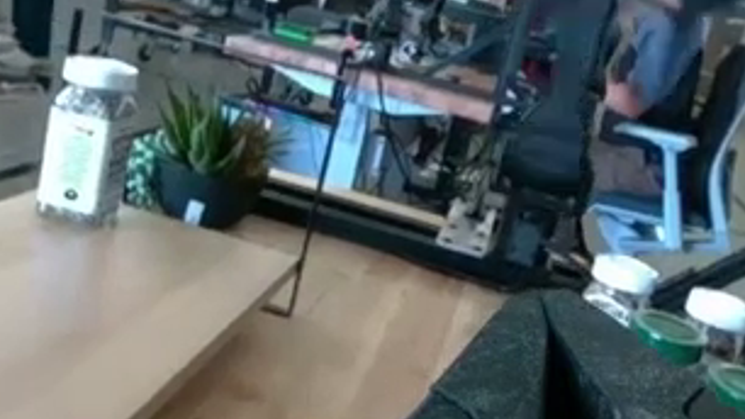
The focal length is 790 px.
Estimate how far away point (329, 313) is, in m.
0.618
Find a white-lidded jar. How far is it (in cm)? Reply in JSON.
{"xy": [719, 313], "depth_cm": 49.1}
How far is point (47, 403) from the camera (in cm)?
34.0
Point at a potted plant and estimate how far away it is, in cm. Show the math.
Location: (215, 137)
Endpoints: (159, 142), (262, 185)
Span in the image = √((262 − 159)² + (185 − 142)²) = 112 px
Physical span ≈ 9.6 cm
Distance = focal length × physical span / span in the image = 790 × 9.6 / 112 = 67.7 cm
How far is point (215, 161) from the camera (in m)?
0.680
